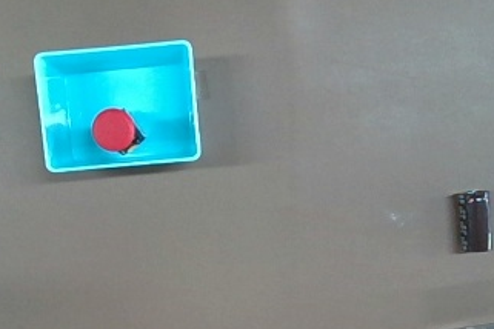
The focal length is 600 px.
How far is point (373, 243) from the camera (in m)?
0.628
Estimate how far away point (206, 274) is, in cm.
63.3
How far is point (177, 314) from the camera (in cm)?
63.9
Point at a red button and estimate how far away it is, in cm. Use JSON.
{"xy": [113, 128], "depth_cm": 53.7}
